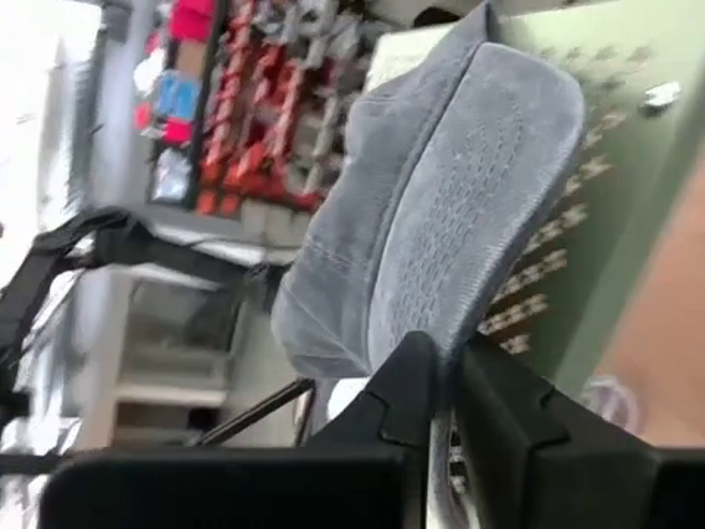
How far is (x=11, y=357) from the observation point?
555 millimetres

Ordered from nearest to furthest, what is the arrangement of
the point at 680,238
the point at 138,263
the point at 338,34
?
the point at 680,238, the point at 138,263, the point at 338,34

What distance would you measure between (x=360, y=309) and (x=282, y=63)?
225.0 centimetres

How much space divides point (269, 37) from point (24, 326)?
6.070 feet

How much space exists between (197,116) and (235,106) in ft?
0.59

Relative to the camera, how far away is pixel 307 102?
226.2cm

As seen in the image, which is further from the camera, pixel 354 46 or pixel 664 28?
pixel 354 46

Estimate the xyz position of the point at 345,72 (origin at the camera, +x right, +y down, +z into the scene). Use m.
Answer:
(-0.026, -0.896, 2.221)

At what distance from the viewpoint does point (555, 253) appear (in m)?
0.14

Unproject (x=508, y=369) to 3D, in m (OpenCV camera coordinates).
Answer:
(0.027, 0.018, 0.079)

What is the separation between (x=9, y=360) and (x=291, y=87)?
1899 mm

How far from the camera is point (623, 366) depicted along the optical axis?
284mm

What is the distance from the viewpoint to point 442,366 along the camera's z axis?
0.311 ft

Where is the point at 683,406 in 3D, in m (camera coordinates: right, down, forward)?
(0.182, 0.078, 0.242)

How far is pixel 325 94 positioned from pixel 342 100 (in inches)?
3.38

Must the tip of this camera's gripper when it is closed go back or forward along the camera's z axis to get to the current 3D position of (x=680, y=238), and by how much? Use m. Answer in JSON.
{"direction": "forward", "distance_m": 0.154}

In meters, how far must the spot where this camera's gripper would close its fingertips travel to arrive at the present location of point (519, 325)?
0.06

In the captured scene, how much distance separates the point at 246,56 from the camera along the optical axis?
215.3cm

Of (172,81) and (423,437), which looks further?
(172,81)

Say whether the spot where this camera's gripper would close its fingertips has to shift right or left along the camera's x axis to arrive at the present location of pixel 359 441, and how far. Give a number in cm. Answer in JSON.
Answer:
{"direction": "left", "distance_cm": 1.9}

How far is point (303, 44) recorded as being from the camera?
7.026ft

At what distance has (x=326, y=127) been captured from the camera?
229.3cm

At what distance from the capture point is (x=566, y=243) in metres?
0.14

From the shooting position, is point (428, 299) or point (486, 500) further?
point (428, 299)

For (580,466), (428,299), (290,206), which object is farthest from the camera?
(290,206)

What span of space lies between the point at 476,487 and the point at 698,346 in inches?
9.12

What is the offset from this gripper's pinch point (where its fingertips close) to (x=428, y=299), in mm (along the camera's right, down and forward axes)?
(-1, -11, 6)
